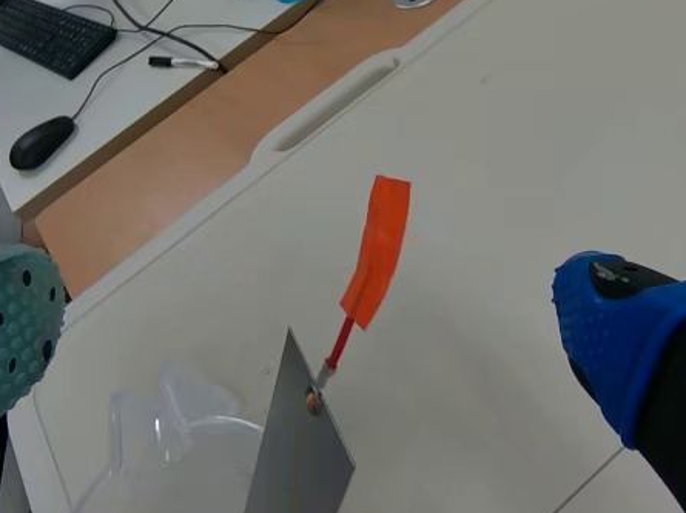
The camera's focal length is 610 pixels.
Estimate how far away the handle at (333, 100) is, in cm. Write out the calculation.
Physical size ≈ 12.3 cm
Endpoints: (256, 161), (394, 52)
Apparent size = √((394 - 256)² + (161 - 52)²) = 176 px
Distance = focal length · physical size / apparent size = 610 · 12.3 / 176 = 42.6 cm
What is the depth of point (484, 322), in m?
0.288
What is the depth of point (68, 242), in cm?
75.1
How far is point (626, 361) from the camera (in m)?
0.093
